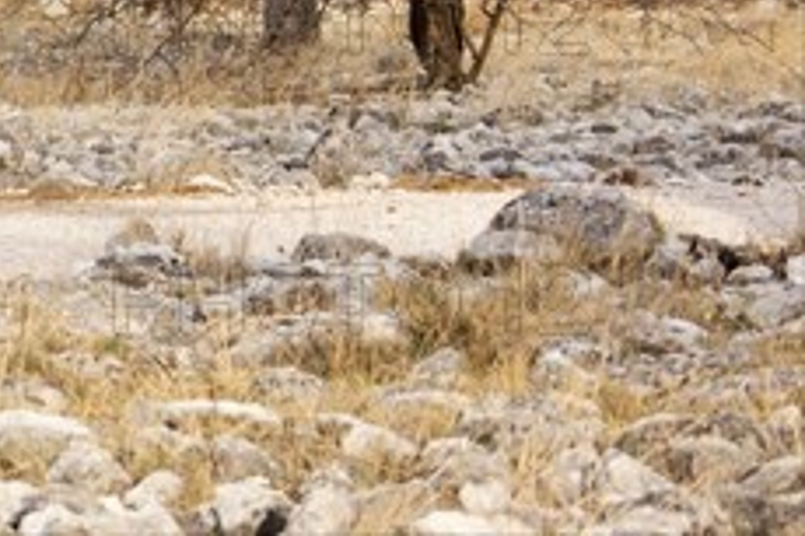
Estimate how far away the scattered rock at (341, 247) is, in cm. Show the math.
Edges: (291, 253), (391, 253)
True size ≈ 34.2 cm
Size in pixels = 391 − 291 = 100 px
Focal length ≈ 6710 px
Distance from the camera = focal length × true size / size in pixels = 6710 × 34.2 / 100 = 2294.8 cm
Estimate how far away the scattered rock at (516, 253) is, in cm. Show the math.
Edges: (460, 250), (562, 250)
True size ≈ 32.8 cm
Size in pixels = 562 − 460 = 102 px
Distance from the camera = focal length × true size / size in pixels = 6710 × 32.8 / 102 = 2157.7 cm
